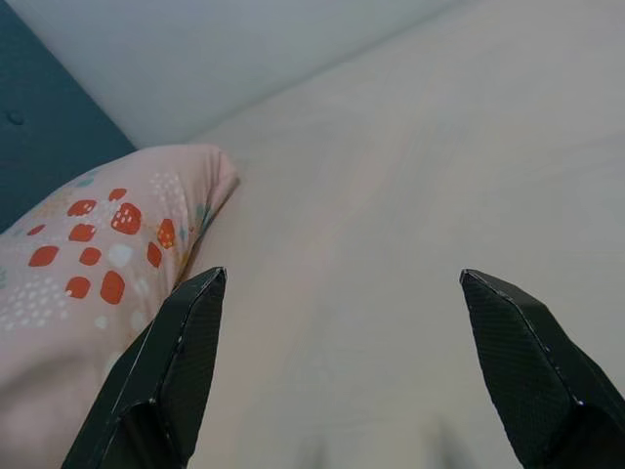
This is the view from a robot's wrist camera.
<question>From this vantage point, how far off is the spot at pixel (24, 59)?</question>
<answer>0.817 m</answer>
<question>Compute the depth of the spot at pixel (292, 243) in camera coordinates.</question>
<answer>0.430 m</answer>
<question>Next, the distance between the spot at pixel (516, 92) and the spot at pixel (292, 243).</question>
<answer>0.287 m</answer>
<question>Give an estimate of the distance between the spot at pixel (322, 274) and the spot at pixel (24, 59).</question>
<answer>0.844 m</answer>
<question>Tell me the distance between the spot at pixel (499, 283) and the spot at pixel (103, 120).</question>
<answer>1.027 m</answer>
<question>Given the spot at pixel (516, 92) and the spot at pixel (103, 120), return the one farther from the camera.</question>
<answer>The spot at pixel (103, 120)</answer>
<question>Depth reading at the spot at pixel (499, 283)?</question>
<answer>0.098 m</answer>
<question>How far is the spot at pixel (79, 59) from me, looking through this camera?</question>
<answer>0.882 m</answer>
